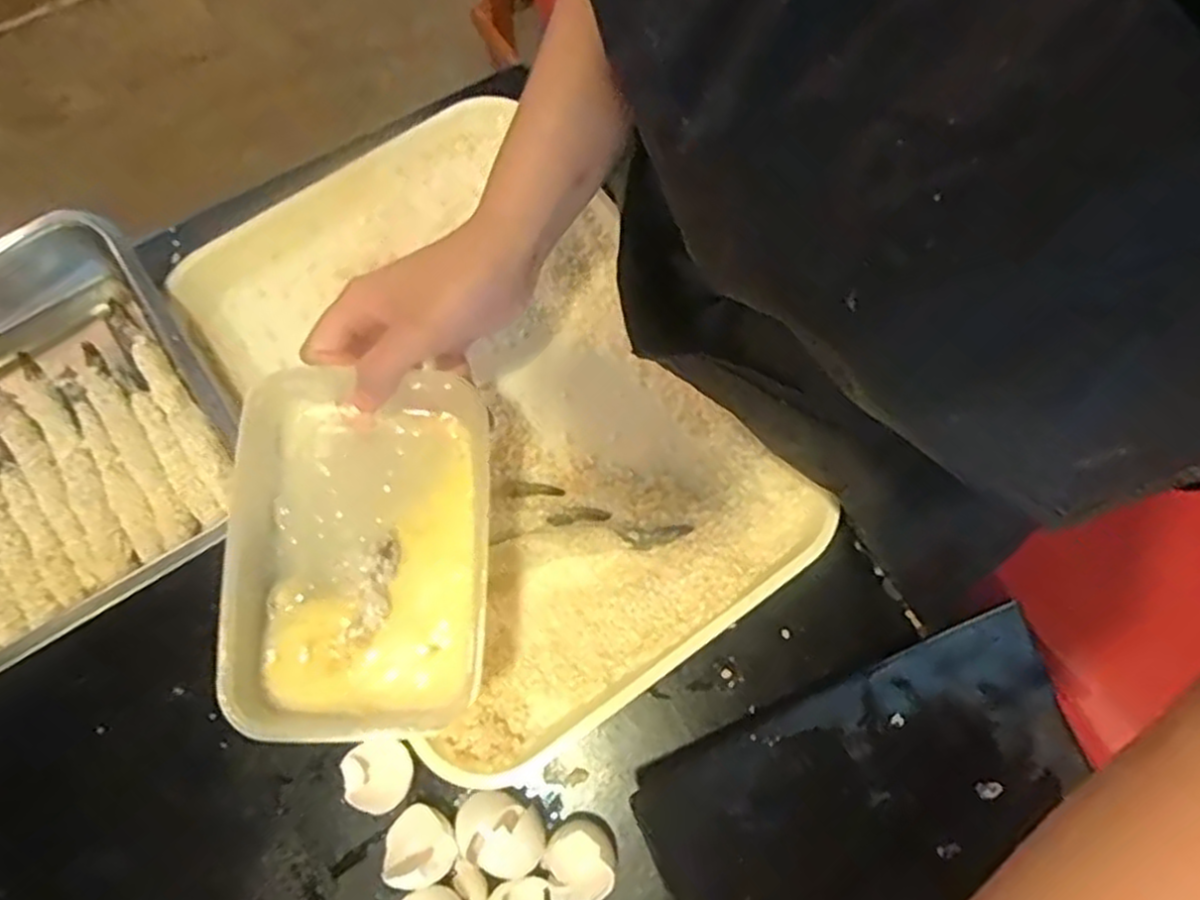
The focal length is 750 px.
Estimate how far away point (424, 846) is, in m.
0.407
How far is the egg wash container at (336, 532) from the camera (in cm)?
37.7
